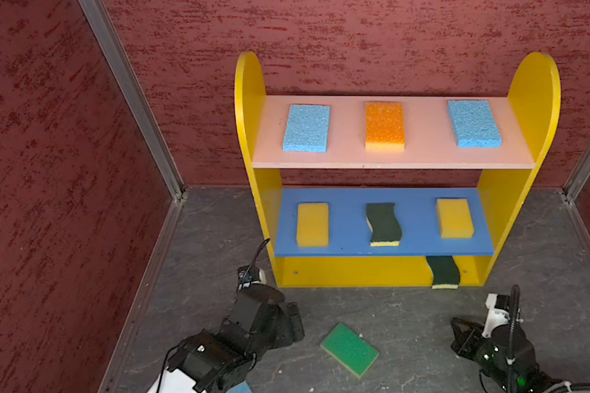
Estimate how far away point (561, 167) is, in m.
1.209
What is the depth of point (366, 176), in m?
1.244
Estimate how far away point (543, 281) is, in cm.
104.0
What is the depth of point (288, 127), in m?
0.745
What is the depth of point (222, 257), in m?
1.086
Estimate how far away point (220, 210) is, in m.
1.198
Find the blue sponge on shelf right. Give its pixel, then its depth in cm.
(473, 124), 75.8 cm
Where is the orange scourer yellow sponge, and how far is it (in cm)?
(384, 120), 75.3 cm
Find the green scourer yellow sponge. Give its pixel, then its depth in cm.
(348, 347), 90.8 cm
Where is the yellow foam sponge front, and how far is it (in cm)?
(456, 221), 93.8 cm
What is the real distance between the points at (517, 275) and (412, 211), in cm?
33.4
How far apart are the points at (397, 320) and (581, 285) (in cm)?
47.7
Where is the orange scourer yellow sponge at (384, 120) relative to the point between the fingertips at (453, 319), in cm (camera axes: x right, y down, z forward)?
-16.2, -39.7, -15.2
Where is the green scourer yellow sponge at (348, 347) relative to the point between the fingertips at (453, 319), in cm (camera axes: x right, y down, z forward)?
-23.0, 6.2, 0.3
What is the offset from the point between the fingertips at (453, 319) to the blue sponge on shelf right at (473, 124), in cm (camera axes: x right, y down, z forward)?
0.2, -39.1, -14.7
